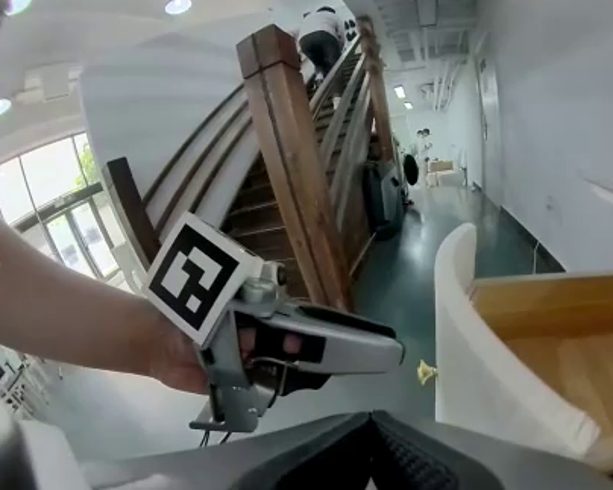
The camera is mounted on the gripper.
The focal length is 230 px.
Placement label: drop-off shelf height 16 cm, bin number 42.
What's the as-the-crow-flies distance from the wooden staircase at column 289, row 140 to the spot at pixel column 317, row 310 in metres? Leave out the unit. 0.75
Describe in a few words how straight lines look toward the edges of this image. Curved by wide-angle distortion
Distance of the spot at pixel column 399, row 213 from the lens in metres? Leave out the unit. 2.42
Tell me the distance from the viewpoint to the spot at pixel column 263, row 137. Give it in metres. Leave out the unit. 0.85
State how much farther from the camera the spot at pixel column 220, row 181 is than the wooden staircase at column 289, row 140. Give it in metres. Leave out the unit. 1.57
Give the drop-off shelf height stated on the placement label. 16 cm
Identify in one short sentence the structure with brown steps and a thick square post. It is a wooden staircase.
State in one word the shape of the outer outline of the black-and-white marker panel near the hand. Square
